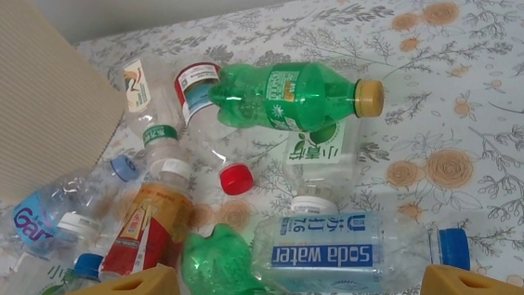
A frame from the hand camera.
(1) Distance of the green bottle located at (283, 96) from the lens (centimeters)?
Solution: about 31 centimeters
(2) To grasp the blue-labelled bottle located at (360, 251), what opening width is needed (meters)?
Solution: about 0.06 meters
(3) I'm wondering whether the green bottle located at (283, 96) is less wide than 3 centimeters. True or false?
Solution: false
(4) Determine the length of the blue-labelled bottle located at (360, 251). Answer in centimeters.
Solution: about 16 centimeters
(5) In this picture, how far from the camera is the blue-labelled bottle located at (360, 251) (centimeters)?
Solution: about 26 centimeters
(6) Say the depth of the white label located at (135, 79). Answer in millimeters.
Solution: about 451 millimeters
